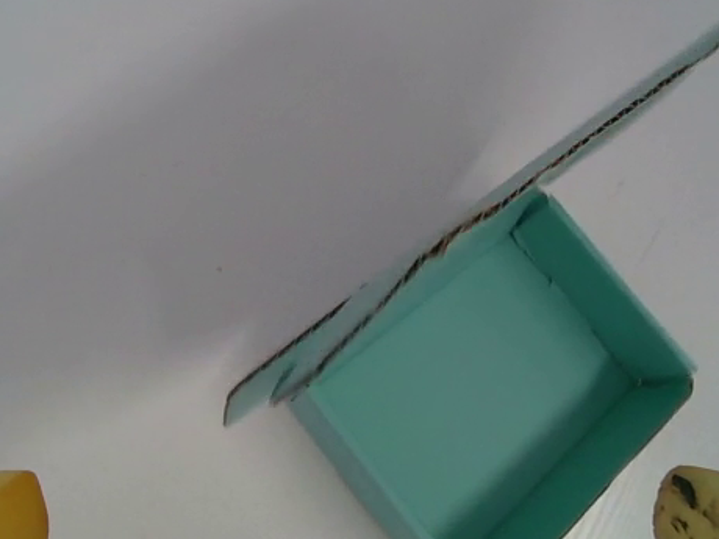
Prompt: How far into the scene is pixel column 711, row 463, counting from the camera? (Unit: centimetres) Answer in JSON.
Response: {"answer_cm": 31.0}

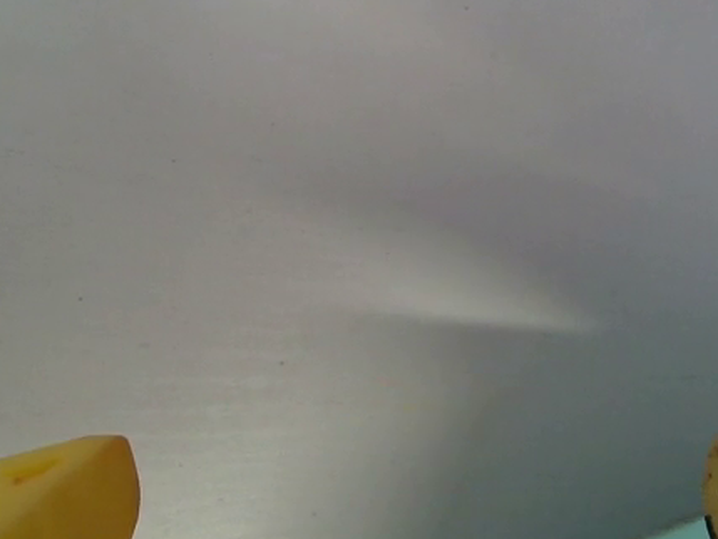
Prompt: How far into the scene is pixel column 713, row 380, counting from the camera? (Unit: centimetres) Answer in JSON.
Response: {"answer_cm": 22.3}

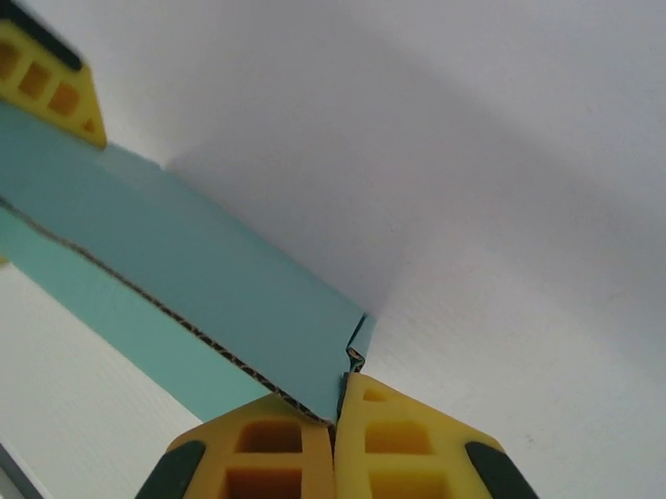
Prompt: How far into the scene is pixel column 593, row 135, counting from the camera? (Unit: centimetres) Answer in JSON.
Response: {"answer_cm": 18.2}

